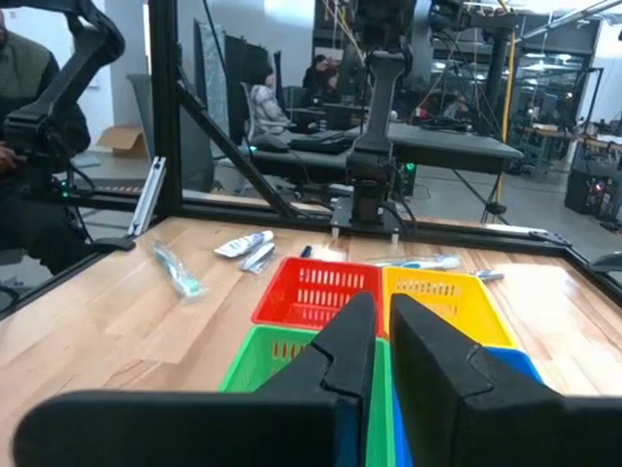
**Question:** Based on this photo, what's the distance between pixel 561,265 and pixel 340,245 (centimetres)?
**Answer:** 38.3 cm

**Question:** distance camera pixel 596,182
Answer in centimetres.
**Answer:** 401.2 cm

**Question:** Quick one: depth of pixel 561,265 (centimetres)?
**Answer:** 68.5 cm

